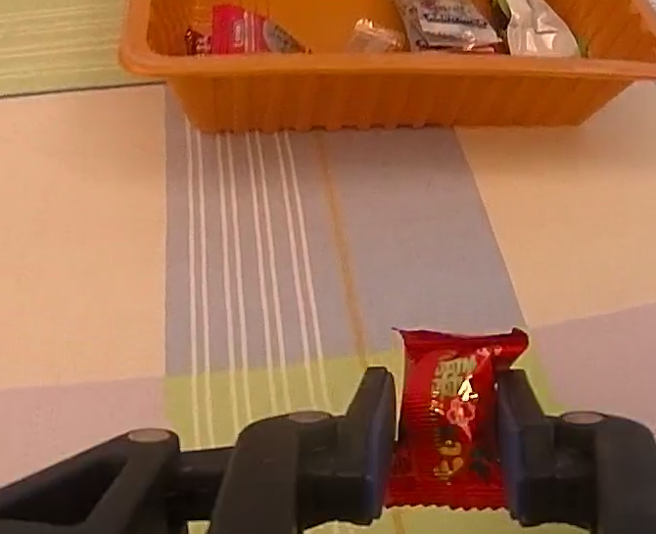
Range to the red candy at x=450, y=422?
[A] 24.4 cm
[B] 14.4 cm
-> B
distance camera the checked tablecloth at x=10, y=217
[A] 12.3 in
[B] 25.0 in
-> A
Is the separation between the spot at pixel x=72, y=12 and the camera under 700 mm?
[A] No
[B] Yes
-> B
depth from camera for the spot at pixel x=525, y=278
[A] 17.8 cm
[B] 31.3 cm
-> B
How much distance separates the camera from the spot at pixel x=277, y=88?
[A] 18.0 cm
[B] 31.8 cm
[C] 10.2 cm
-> B
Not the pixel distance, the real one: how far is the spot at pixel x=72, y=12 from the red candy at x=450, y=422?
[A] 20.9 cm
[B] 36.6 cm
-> B
